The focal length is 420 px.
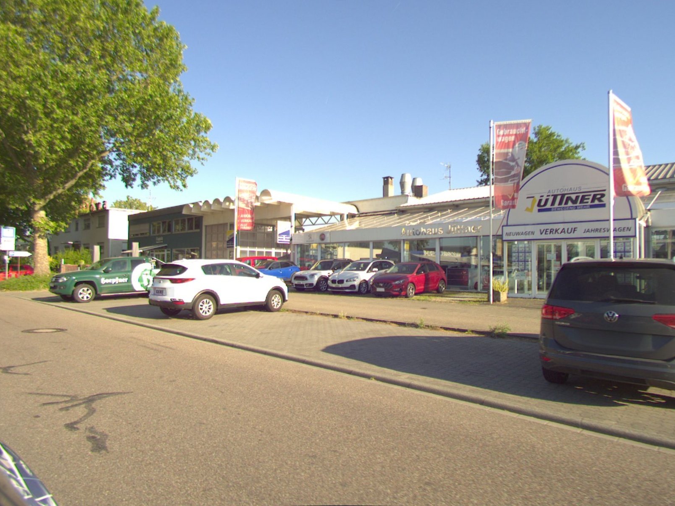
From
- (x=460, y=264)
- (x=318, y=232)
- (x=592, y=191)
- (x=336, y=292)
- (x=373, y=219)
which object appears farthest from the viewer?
(x=373, y=219)

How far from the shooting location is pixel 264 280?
1355 cm

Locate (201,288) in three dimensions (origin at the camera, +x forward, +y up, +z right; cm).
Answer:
(1156, -94, -373)

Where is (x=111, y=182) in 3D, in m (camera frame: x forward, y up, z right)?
(29.36, 4.77, -15.68)

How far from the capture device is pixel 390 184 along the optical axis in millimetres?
40237

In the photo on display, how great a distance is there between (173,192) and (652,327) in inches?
1007

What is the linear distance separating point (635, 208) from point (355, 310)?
969cm

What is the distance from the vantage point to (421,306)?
15.3 metres

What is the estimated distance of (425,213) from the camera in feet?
92.9

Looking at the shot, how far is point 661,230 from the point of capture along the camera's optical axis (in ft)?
49.4

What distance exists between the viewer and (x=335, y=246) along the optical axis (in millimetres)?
25810

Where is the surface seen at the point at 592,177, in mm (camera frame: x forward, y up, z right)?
(14334, 2512, 8759)

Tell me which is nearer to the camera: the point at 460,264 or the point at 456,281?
the point at 456,281

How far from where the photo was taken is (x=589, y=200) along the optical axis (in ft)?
47.4

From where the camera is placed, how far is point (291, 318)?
12910 mm

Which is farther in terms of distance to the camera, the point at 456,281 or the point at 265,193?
the point at 265,193

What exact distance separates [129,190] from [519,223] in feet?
83.3

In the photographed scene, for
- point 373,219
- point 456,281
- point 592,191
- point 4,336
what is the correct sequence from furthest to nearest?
point 373,219
point 456,281
point 592,191
point 4,336

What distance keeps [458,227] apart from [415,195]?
1344cm

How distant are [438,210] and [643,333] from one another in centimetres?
2457

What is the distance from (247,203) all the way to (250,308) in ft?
43.5

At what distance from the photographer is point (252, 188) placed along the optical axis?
1002 inches

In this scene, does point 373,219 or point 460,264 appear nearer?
point 460,264
